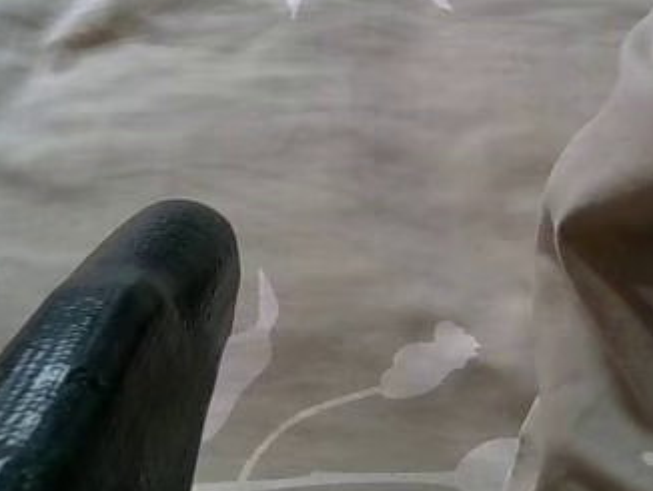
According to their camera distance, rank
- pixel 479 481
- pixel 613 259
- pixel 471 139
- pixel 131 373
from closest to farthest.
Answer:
pixel 131 373 → pixel 613 259 → pixel 479 481 → pixel 471 139

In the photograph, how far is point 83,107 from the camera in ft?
0.862

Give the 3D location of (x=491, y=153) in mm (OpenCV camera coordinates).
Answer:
(49, -27, 237)

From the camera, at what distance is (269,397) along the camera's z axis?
208 millimetres

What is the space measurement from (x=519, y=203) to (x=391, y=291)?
4.5 centimetres

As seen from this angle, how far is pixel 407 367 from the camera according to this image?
8.14 inches

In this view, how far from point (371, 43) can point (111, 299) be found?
0.207m

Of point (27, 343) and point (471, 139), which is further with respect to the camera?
point (471, 139)

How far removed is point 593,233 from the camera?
0.164 metres

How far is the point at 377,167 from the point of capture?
0.784 ft

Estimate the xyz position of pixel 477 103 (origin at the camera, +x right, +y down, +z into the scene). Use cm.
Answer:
(4.7, -4.4, 24.7)

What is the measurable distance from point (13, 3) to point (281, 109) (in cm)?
10.8

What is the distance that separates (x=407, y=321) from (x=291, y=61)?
10.0 centimetres

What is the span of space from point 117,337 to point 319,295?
15.1 cm

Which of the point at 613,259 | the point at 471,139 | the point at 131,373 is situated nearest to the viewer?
the point at 131,373

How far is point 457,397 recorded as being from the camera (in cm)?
20.1

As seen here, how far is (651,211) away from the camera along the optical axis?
6.18 inches

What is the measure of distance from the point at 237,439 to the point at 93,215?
80 mm

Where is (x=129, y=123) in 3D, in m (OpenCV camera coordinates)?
(-0.059, -0.038, 0.257)

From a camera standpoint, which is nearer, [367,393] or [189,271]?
[189,271]

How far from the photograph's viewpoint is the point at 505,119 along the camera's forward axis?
24.3 centimetres

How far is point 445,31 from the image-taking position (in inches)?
10.44

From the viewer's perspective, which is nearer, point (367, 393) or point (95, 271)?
point (95, 271)
